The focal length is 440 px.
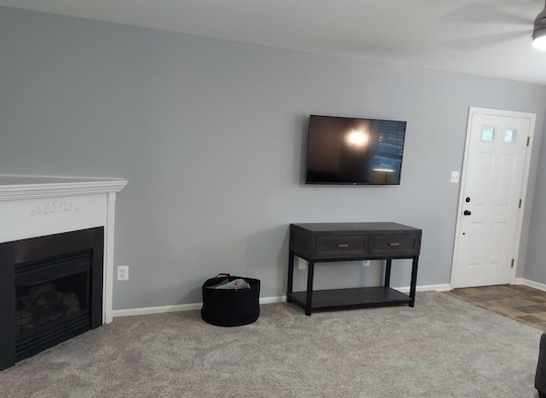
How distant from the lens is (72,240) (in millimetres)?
2995

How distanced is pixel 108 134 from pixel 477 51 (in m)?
3.02

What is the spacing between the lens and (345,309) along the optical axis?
3.89 m

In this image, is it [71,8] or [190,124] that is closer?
[71,8]

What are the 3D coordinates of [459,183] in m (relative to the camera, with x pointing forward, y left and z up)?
(4.66, -1.99, 0.17)

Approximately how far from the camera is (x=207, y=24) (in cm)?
321

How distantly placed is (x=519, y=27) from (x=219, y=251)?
2.77 m

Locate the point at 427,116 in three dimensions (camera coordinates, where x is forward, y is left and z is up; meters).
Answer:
(4.40, -1.55, 0.83)

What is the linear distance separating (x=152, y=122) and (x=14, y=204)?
1.22 metres

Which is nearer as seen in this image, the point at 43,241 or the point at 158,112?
the point at 43,241

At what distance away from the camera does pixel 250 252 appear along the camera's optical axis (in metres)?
3.88

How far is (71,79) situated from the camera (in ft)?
10.5

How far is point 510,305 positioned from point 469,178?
4.48 ft

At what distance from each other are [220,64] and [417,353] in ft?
8.88

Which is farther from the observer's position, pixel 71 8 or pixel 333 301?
pixel 333 301

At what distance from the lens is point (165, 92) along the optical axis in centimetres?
347

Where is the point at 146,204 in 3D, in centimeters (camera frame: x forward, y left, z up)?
(349, 102, -5)

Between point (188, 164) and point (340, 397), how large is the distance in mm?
2113

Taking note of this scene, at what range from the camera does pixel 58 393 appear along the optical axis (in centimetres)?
235

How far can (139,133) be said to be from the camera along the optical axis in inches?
135

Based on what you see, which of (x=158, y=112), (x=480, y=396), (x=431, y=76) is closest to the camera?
(x=480, y=396)

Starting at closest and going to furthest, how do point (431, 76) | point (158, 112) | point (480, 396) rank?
1. point (480, 396)
2. point (158, 112)
3. point (431, 76)

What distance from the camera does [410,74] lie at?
4276mm
